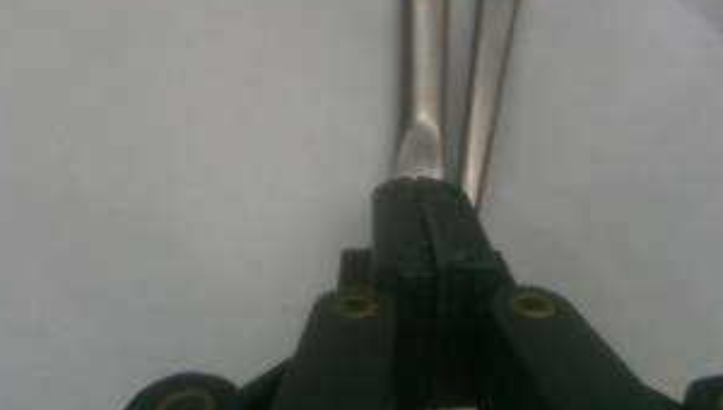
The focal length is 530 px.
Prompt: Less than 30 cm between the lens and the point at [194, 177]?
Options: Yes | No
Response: Yes

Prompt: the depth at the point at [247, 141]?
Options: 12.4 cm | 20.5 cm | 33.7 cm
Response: 12.4 cm

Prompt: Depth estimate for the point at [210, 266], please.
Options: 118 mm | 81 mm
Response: 118 mm

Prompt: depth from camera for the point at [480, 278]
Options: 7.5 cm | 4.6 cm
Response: 7.5 cm

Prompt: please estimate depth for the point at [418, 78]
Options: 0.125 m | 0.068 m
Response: 0.125 m

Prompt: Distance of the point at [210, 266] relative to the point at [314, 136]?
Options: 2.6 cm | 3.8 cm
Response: 3.8 cm

